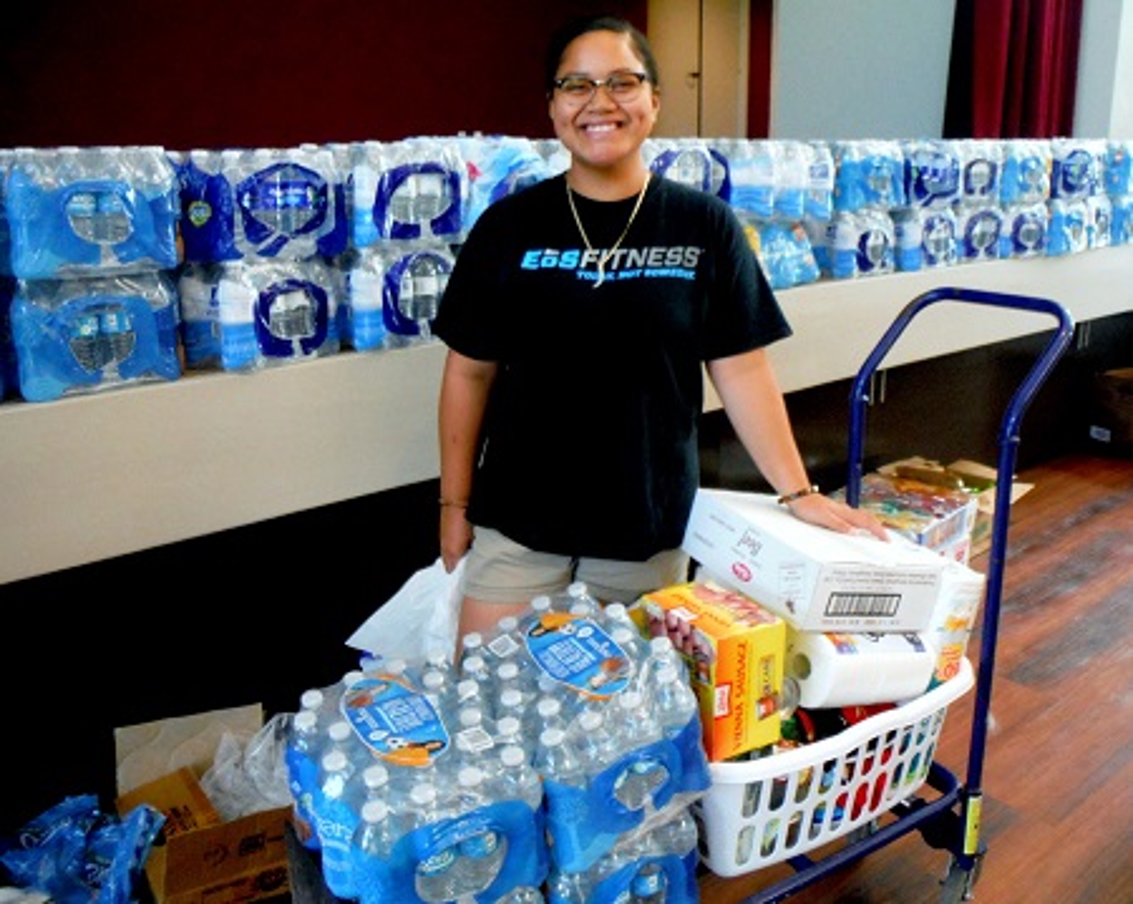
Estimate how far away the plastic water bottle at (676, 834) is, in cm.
135.3
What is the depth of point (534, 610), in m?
1.526
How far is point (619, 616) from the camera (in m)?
1.461
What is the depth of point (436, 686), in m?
1.347
